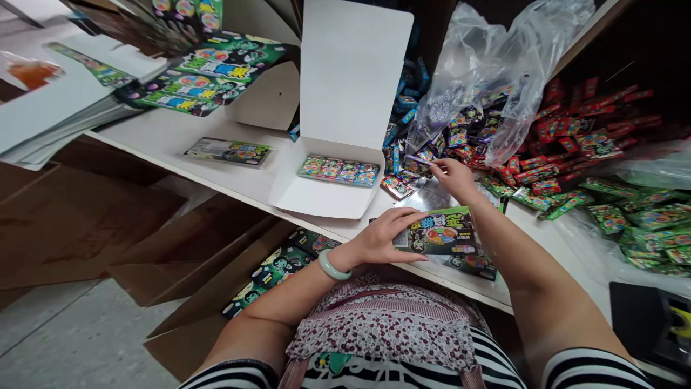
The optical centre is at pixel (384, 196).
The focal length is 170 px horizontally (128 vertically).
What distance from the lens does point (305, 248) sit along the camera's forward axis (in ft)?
2.236

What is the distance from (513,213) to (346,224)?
0.407 metres

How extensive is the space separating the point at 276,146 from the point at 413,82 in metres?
0.432

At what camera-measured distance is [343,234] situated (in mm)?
363

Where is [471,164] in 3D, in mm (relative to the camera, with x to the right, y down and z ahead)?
(226, -110, 454)

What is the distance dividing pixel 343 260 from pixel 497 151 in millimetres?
407

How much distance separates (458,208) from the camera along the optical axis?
246mm

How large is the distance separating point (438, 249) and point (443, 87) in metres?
0.490

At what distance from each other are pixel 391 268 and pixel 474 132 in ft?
1.675

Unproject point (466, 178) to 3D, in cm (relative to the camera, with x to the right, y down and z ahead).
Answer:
(14.9, -4.3, 31.9)

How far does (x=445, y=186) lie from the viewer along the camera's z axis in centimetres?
33.8

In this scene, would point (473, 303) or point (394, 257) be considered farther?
point (473, 303)

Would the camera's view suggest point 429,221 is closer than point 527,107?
Yes

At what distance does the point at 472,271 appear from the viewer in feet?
1.143

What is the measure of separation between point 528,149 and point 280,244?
0.913 meters

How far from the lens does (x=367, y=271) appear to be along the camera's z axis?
0.419 meters

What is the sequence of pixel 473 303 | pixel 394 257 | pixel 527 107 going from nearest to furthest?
pixel 394 257, pixel 527 107, pixel 473 303

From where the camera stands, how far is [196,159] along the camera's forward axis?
1.409 feet

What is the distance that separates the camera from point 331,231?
0.363 metres

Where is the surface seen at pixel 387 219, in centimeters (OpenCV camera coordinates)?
(0.2, 4.5, 26.0)

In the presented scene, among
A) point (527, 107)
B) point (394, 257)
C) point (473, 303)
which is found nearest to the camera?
point (394, 257)

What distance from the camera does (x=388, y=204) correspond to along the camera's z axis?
40.9 cm
